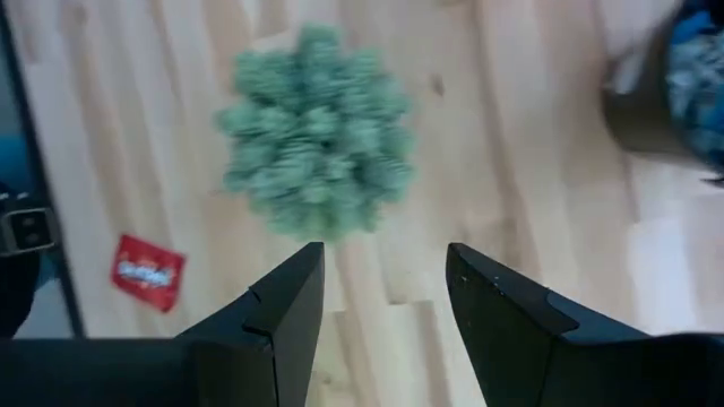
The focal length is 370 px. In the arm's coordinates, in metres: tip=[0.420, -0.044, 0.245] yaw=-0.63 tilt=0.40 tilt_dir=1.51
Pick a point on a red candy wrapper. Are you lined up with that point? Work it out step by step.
Red candy wrapper: pixel (147, 265)
Going straight down, the gripper lands at: (430, 215)
Error right in the picture ≈ -0.305 m
Error up in the picture ≈ -0.058 m
Picture right, in the arm's axes = (cos(yaw), sin(yaw)) = (cos(-0.63), sin(-0.63)) = (0.808, -0.589)
Picture up, in the arm's axes = (-sin(yaw), cos(yaw)) = (0.589, 0.808)
Move = error right × picture right + error up × picture up = -0.305 × (0.808, -0.589) + (-0.058) × (0.589, 0.808) = (-0.281, 0.133) m
Target = tip + move = (0.420, -0.044) + (-0.281, 0.133) = (0.139, 0.089) m
Length of the move = √((-0.281)² + 0.133²) = 0.311 m
Lined up (within 0.02 m)? 0.311 ≥ 0.02, so no
